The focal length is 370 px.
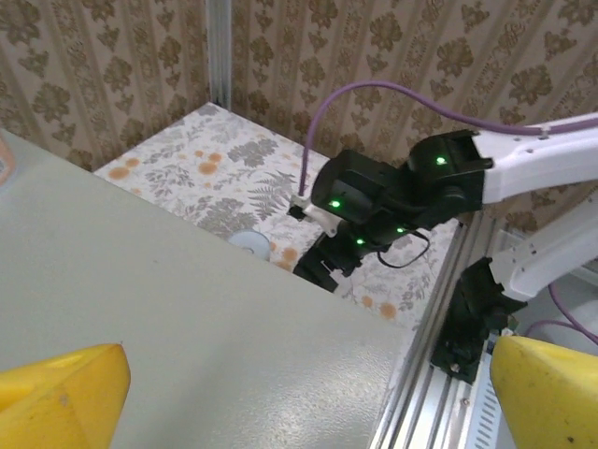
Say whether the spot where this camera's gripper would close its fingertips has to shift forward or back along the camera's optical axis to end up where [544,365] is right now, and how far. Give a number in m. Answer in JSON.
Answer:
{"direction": "back", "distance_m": 0.019}

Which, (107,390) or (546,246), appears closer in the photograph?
(107,390)

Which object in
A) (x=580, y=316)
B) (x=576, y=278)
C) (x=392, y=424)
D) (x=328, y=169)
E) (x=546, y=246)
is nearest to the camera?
(x=328, y=169)

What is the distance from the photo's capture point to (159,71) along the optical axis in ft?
2.63

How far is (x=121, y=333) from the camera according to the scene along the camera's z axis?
196 millimetres

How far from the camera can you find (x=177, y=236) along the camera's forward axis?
244 millimetres

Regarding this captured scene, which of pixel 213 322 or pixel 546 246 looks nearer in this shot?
pixel 213 322

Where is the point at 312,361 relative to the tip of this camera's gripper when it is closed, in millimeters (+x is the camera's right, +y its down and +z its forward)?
(4, 41, 107)

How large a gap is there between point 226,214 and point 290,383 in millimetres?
565

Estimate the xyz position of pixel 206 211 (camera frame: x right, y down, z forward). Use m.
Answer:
(-0.190, -0.026, 0.726)

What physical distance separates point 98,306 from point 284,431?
4.85 inches

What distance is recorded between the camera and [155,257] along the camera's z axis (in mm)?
231

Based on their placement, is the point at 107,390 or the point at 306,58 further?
the point at 306,58

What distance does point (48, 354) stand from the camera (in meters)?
0.18

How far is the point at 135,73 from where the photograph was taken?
753 mm

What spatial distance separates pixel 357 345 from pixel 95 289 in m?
0.16

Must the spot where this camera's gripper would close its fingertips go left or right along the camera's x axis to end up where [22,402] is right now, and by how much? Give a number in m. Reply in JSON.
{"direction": "left", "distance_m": 0.052}

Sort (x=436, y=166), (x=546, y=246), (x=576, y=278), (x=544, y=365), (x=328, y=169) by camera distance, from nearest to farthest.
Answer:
(x=544, y=365), (x=436, y=166), (x=328, y=169), (x=546, y=246), (x=576, y=278)

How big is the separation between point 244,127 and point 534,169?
721 millimetres

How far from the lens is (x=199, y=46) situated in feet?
2.87

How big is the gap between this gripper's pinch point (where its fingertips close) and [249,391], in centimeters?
10.9

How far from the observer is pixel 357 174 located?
370mm

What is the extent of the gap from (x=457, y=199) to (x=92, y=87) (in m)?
0.68

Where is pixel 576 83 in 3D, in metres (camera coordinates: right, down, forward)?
(0.455, -0.234, 0.597)

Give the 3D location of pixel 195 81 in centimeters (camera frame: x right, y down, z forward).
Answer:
(-27.1, -36.4, 92.2)

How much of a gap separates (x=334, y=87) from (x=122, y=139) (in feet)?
1.60

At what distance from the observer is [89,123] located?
2.332ft
